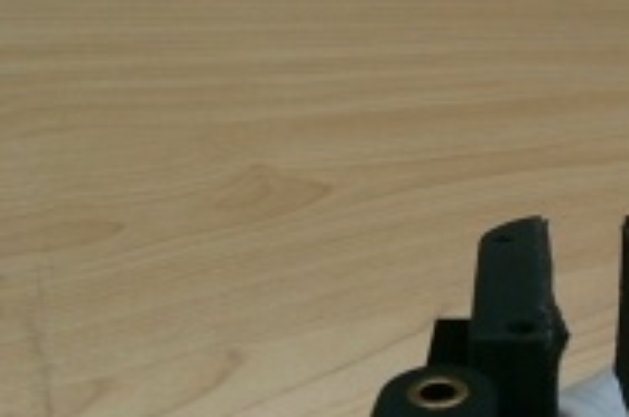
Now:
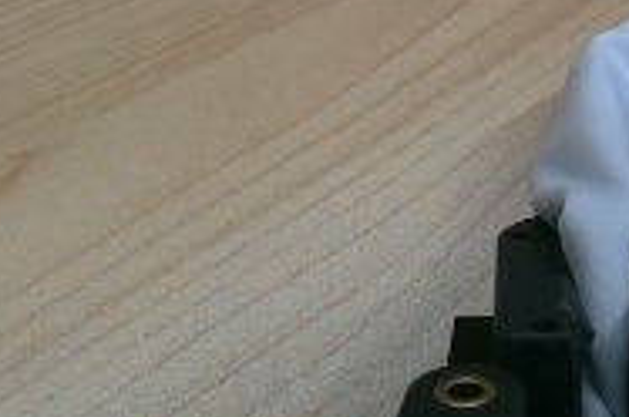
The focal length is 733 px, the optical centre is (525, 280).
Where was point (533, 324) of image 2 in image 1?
on the gripper
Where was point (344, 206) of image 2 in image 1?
[587, 369]
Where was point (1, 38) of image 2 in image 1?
[437, 245]
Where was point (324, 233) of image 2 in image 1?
[576, 379]
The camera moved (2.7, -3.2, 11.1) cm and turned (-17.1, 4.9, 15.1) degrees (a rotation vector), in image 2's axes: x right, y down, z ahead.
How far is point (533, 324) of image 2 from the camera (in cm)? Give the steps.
Match in image 1: it moves with the camera, so can't triangulate
Estimated depth ≈ 7.8 cm
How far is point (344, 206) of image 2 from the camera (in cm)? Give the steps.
Match in image 1: (587, 369)
Lens distortion: small
With the camera's turn undone = (587, 369) rotated by (17.1, -4.9, -15.1) degrees = (517, 140)
Disparity in x = 517 - 344 = 173 px
Pixels from centre = 517 - 525 = -8 px
Depth = (focal length · move right - pixels from centre · move ahead) / disparity = (733 · 2.7 - (-8) · 11.1) / 173 = (1979.1 - (-88.8)) / 173 = 2067.9 / 173 = 12.0 cm
